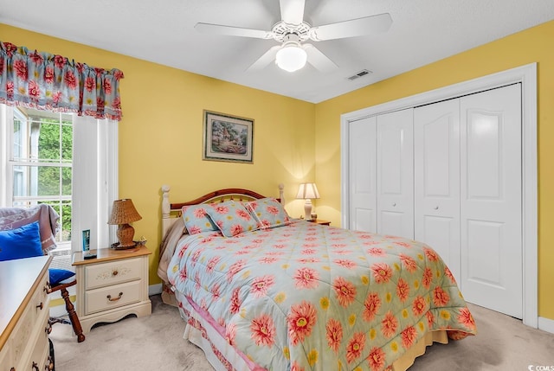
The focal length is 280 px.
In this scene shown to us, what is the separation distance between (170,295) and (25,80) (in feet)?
7.35

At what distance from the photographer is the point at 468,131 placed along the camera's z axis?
2846 mm

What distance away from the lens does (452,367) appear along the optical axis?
1.82 m

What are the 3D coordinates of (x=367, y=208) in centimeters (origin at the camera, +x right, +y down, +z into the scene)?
(124, 32, 382)

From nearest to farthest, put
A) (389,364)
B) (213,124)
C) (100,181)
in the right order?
(389,364) < (100,181) < (213,124)

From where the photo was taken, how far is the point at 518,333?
2.27 metres

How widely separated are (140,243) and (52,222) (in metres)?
0.72

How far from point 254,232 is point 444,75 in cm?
259

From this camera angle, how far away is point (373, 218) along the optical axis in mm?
3738

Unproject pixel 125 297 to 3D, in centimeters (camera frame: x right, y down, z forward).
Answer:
(-132, 98, 243)

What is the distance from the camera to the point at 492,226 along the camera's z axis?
268 cm

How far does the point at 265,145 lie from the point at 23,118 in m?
2.54

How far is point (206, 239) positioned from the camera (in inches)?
94.8

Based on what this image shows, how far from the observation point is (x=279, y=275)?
4.89 ft

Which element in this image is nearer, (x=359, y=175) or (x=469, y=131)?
(x=469, y=131)

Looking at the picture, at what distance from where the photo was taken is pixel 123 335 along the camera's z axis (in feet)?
7.24

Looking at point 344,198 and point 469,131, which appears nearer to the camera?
point 469,131

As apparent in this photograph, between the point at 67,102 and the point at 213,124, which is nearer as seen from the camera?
the point at 67,102

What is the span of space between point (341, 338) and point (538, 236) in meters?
2.19

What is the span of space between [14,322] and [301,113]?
13.2 ft

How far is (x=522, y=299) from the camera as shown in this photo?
2.48 m

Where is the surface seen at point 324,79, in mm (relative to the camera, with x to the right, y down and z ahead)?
(598, -1339, 3535)

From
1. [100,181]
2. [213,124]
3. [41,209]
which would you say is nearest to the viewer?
[41,209]
